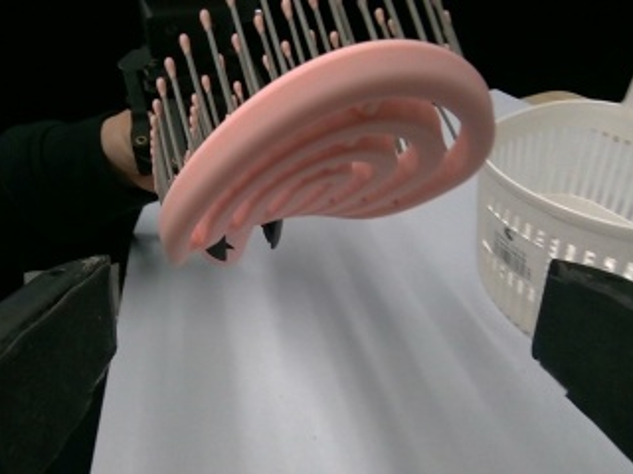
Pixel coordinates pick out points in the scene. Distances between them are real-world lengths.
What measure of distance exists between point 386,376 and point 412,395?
19mm

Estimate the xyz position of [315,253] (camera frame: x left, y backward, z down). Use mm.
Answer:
(2, -368, 14)

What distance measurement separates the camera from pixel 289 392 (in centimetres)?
26.2

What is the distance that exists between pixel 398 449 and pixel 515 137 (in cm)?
22.0

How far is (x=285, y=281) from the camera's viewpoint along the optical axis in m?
0.345

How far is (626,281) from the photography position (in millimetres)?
81

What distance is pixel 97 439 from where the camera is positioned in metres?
0.252

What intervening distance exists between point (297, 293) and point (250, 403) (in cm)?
9.7

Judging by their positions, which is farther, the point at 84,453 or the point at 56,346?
the point at 84,453

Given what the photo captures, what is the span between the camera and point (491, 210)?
261 millimetres

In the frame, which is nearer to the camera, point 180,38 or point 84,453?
point 180,38

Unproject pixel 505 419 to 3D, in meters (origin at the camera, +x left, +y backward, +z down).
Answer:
(-0.099, -0.234, 0.096)

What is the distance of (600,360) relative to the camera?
0.256 feet

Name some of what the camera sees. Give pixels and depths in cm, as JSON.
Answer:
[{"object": "basket", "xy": [594, 198], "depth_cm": 31.9}]

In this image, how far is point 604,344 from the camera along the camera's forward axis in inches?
3.03

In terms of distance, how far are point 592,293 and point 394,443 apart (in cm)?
18.1

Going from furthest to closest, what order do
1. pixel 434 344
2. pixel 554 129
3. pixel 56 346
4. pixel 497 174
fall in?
pixel 554 129 → pixel 434 344 → pixel 497 174 → pixel 56 346

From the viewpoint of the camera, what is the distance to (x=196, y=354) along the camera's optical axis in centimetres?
29.5
